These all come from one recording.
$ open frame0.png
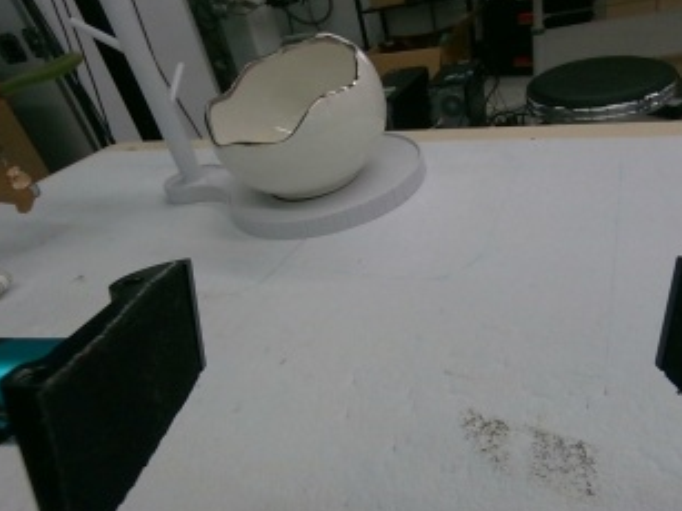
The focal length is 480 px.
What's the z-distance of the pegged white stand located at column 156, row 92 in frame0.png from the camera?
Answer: roughly 43.2 centimetres
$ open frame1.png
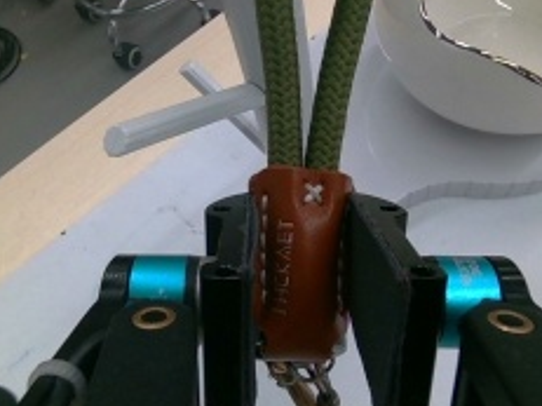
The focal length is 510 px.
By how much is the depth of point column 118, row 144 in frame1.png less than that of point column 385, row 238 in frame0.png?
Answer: 20.5 centimetres
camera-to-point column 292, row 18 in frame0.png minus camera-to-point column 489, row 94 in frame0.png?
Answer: roughly 46.3 centimetres
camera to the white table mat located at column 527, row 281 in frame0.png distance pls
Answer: roughly 25.1 centimetres
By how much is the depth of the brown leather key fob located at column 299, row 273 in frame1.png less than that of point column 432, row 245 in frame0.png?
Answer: 20.8 centimetres
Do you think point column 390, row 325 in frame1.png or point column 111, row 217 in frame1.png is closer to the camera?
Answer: point column 390, row 325 in frame1.png
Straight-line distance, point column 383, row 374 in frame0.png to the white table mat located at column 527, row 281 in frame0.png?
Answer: roughly 9.4 centimetres
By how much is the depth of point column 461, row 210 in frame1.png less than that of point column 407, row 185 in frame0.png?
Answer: 8.7 centimetres
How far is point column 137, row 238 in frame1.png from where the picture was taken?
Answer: roughly 28.7 centimetres
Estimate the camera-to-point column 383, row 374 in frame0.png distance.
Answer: roughly 22.4 centimetres
